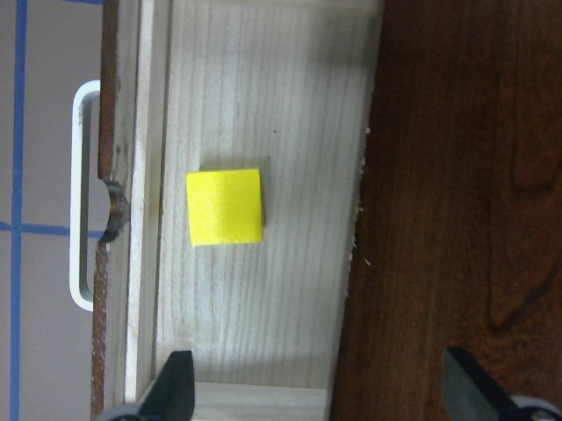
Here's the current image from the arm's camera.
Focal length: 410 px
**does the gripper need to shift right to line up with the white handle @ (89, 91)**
No.

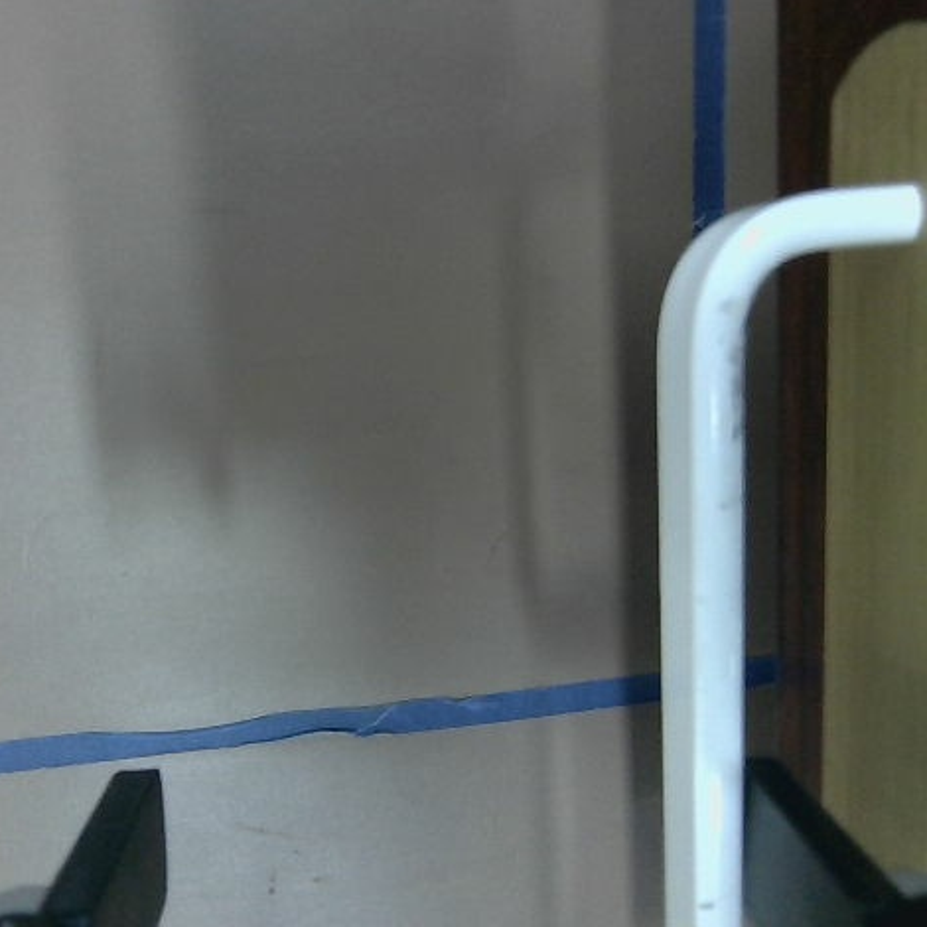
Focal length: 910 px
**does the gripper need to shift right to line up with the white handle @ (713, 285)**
Yes.

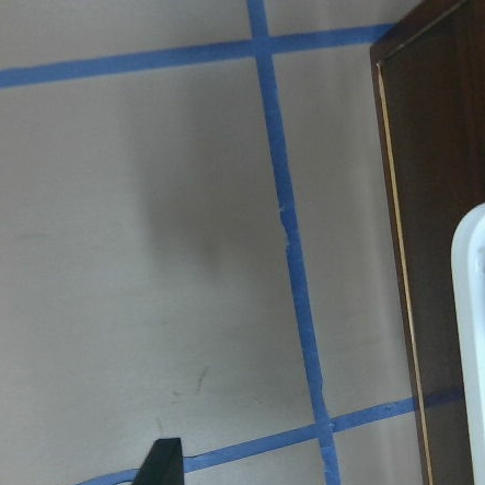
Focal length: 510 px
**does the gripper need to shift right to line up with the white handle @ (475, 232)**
Yes.

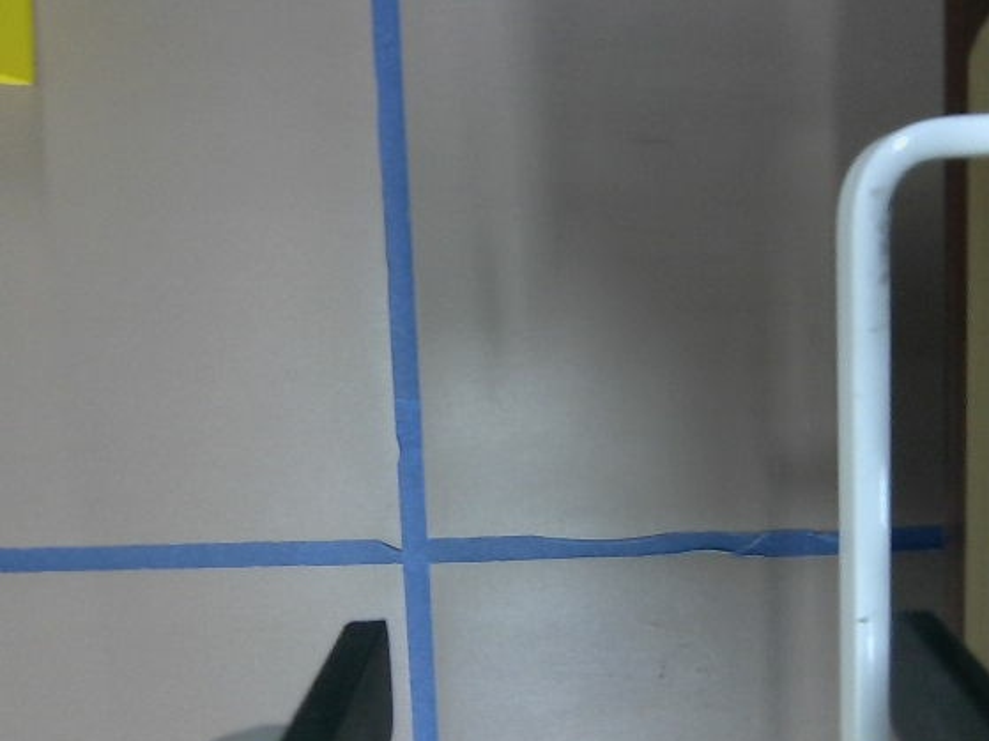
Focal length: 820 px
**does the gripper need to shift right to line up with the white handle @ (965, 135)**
Yes.

